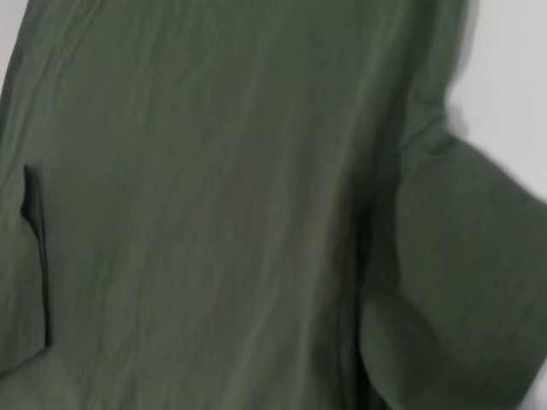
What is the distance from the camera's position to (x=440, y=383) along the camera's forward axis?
207mm

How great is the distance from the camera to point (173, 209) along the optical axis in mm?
341

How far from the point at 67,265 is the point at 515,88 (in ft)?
1.088

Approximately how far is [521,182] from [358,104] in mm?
85

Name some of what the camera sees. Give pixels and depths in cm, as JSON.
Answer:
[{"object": "sleeve", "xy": [461, 282], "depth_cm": 21.5}]

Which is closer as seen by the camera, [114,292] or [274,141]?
[274,141]

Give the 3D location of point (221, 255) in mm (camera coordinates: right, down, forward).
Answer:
(-33, 29, 303)

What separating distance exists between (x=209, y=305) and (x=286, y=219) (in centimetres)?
6.9

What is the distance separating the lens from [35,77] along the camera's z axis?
1.717 ft

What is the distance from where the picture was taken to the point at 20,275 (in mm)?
435

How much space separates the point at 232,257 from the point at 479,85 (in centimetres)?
15.7

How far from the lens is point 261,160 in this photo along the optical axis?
30.4 cm

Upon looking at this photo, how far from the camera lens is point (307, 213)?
0.273 meters

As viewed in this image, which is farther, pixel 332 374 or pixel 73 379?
pixel 73 379

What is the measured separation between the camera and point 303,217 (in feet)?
0.899

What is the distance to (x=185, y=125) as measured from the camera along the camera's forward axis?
357mm

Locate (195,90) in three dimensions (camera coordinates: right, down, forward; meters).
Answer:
(-0.058, -0.081, 0.361)

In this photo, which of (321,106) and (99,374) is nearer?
(321,106)
